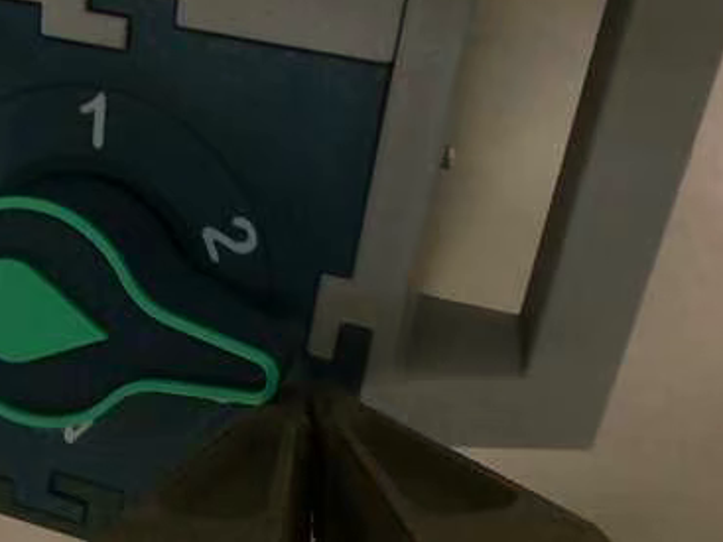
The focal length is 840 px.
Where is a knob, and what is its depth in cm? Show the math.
Pixel: (44, 318)
Edges: (88, 178), (120, 405)
Span in pixels = √((120 − 88)² + (405 − 178)²) = 229 px
Actual span ≈ 4.0 cm
Depth = focal length × actual span / span in pixels = 840 × 4.0 / 229 = 14.7 cm
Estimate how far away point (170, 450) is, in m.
0.168
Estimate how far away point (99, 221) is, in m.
0.137
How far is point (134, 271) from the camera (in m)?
0.136
